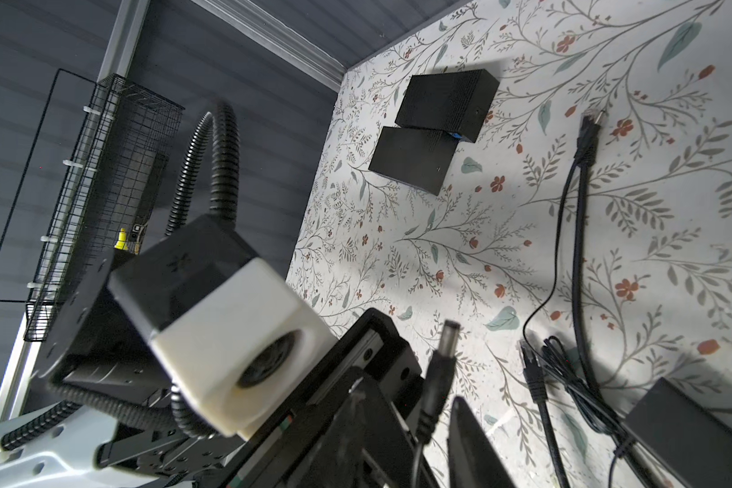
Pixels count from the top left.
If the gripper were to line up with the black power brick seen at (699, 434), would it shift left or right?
Right
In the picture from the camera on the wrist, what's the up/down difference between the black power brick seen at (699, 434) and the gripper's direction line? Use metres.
Down: 0.059 m
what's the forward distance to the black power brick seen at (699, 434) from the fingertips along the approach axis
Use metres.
0.029 m
